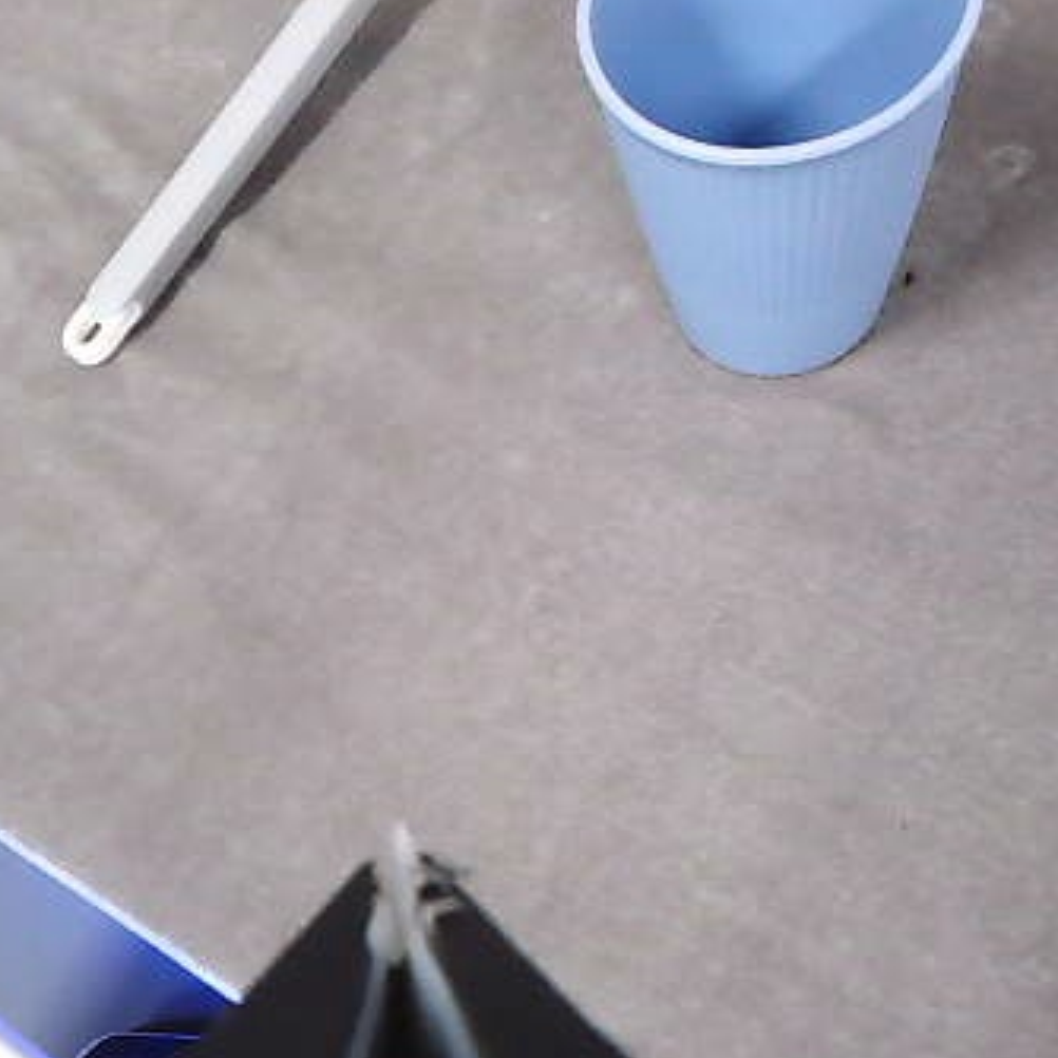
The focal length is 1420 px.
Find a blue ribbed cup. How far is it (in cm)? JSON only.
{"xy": [774, 23], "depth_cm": 34.6}
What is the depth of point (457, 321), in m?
0.414
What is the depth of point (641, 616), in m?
0.369
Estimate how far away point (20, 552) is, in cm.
42.3
